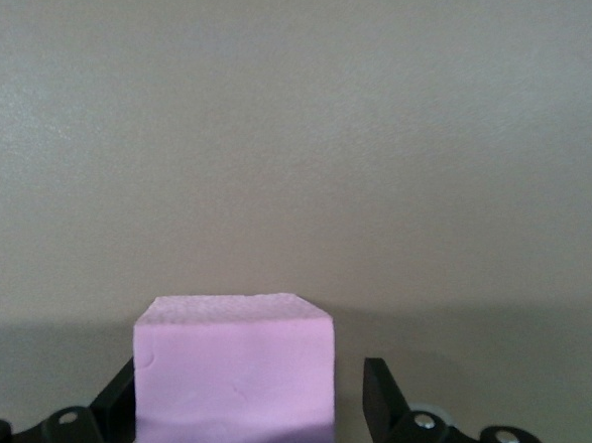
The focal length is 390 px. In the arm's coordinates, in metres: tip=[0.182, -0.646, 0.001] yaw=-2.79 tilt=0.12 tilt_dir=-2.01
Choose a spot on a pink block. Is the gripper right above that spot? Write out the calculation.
Pink block: at (234, 370)
Spot straight below the gripper: (258, 380)
Error right in the picture: about -0.008 m
Error up in the picture: about 0.022 m
Picture right, in the arm's axes = (cos(yaw), sin(yaw)) = (cos(-2.79), sin(-2.79)) = (-0.939, -0.344)
Picture up, in the arm's axes = (-sin(yaw), cos(yaw)) = (0.344, -0.939)
Move = error right * picture right + error up * picture up = -0.008 * (-0.939, -0.344) + 0.022 * (0.344, -0.939) = (0.015, -0.018) m
New position = tip + move = (0.182, -0.646) + (0.015, -0.018) = (0.197, -0.664) m
Length of the move = sqrt(0.015^2 + (-0.018)^2) = 0.023 m
Lined up (within 0.02 m)? 0.023 >= 0.02, so no
